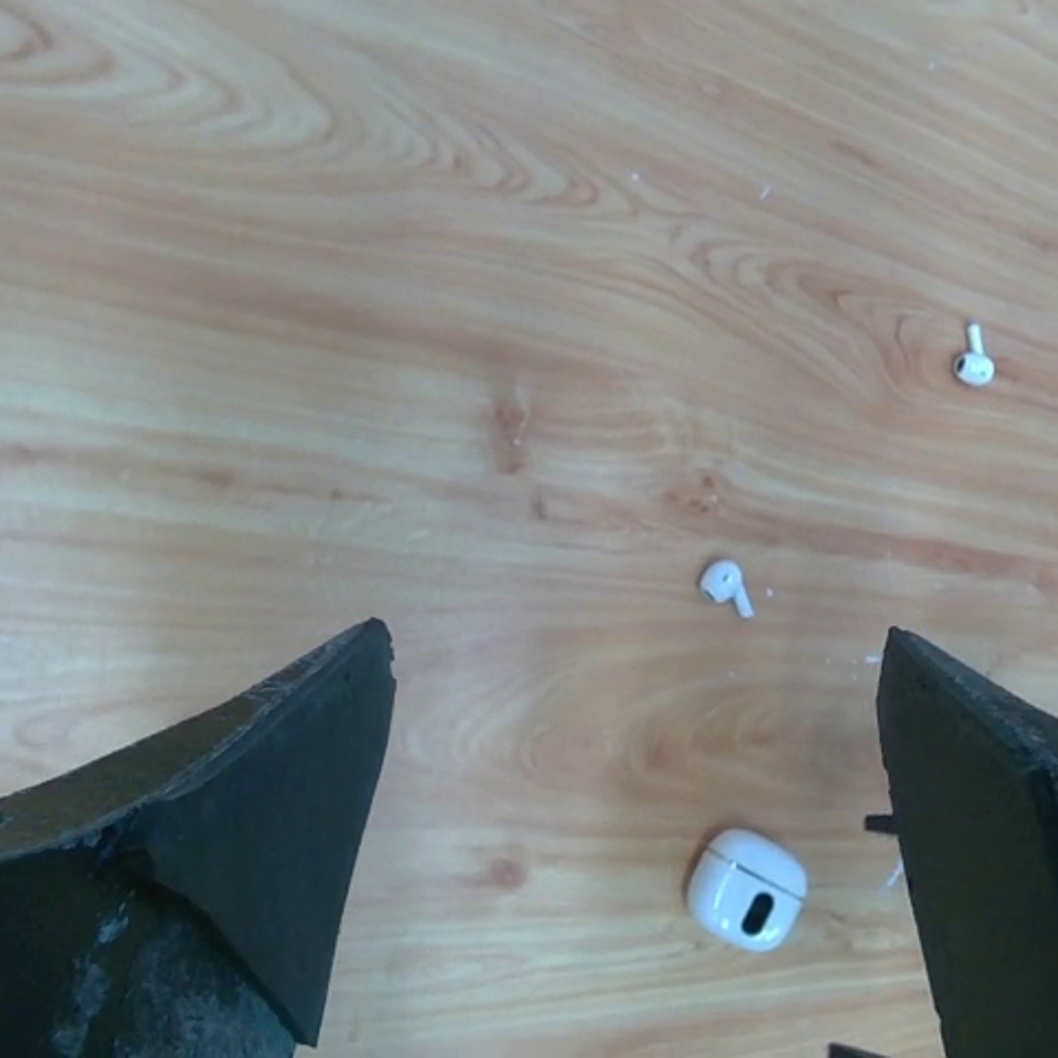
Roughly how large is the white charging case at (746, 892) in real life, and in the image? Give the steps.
True span ≈ 4.4 cm
Edge pixels: (723, 939), (771, 843)
Span in the image = sqrt((771 - 723)^2 + (939 - 843)^2) = 107 px
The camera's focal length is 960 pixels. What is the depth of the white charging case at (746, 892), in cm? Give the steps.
Depth = focal length * true span / span in the image = 960 * 4.4 / 107 = 39.5 cm
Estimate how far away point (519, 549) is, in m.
0.366
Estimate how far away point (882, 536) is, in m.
0.457
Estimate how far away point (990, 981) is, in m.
0.101
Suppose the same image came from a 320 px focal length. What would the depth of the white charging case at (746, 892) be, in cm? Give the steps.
Depth = focal length * true span / span in the image = 320 * 4.4 / 107 = 13.2 cm
